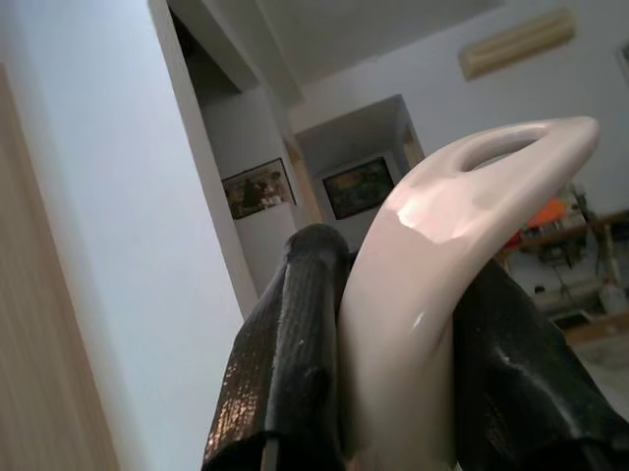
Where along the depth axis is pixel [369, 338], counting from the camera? 2.4in
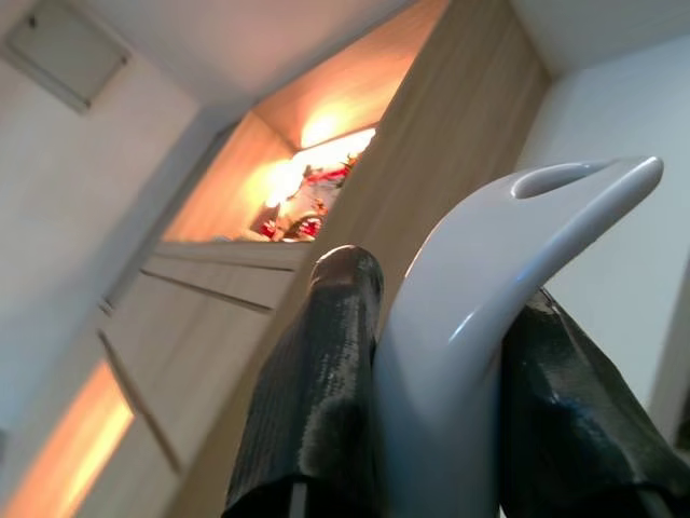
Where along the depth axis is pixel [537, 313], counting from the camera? 2.4in
